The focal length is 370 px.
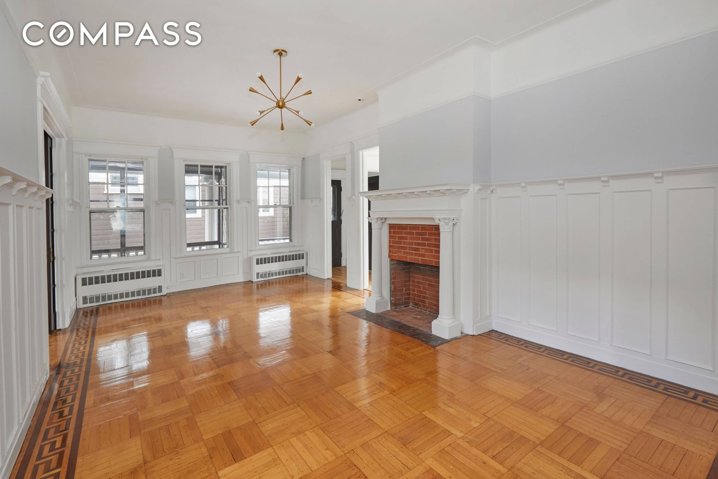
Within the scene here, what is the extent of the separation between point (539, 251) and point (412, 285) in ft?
6.16

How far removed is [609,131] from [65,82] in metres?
6.02

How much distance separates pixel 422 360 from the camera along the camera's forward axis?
134 inches

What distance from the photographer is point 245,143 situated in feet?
23.0

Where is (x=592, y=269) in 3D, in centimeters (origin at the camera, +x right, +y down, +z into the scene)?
(208, 27, 328)

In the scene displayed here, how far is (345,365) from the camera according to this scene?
10.9ft

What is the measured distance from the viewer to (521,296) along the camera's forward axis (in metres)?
3.85

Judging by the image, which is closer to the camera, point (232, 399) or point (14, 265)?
point (14, 265)

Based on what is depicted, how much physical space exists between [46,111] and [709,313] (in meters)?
5.89

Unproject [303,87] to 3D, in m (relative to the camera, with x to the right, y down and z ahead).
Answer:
(-0.75, -2.05, 4.97)

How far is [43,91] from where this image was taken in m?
3.14

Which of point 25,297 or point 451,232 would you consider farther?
point 451,232

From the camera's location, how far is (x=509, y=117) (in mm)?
3859

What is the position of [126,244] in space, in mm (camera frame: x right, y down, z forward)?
(-3811, 76, 6023)

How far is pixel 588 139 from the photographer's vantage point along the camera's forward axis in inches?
128

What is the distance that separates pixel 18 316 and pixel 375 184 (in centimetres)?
717

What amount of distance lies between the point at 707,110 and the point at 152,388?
15.3 ft

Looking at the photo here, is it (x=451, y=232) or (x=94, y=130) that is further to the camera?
(x=94, y=130)

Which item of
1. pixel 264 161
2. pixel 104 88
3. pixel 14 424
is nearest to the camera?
pixel 14 424

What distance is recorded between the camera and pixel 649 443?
2.19 m

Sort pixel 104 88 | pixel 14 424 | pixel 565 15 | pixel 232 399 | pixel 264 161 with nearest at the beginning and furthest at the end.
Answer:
pixel 14 424, pixel 232 399, pixel 565 15, pixel 104 88, pixel 264 161

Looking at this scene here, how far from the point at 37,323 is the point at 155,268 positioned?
3350 millimetres

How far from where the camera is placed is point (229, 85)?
4.83 meters
